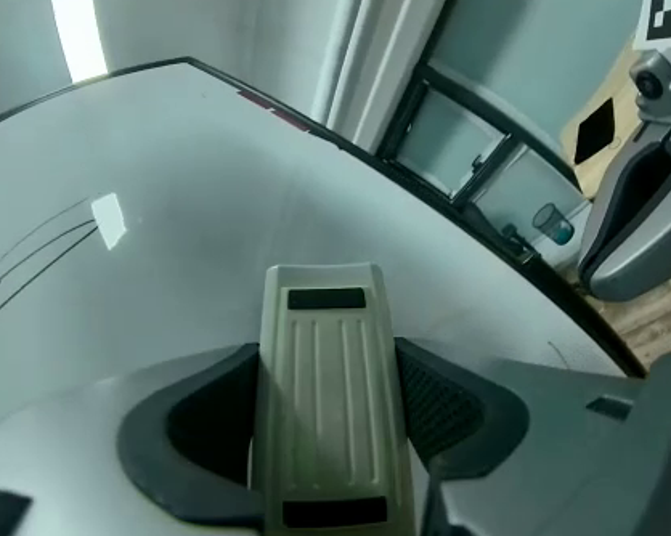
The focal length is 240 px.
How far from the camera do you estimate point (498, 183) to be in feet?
5.952

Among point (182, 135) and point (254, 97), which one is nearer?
point (182, 135)

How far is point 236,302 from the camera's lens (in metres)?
0.131

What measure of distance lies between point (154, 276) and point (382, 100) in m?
2.014

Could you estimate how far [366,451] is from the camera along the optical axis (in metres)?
0.077

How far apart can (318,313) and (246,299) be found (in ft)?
0.193

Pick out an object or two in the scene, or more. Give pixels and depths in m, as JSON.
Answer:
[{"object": "eraser", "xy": [331, 408], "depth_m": 0.078}]

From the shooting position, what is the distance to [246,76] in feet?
6.276

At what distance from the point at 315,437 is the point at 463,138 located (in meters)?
2.245

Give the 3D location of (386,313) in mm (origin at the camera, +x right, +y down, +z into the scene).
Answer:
(21, 19, 100)

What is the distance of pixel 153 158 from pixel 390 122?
7.255ft

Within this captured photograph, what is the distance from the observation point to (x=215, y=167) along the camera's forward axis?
0.176 m

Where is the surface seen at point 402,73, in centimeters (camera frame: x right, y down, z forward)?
(50.7, -137.3, 136.1)

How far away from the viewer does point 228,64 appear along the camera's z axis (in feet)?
5.433

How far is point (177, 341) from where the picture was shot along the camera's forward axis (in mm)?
109

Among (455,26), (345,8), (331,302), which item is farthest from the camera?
(455,26)

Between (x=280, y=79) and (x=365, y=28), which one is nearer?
(x=365, y=28)

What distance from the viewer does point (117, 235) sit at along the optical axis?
4.69 inches
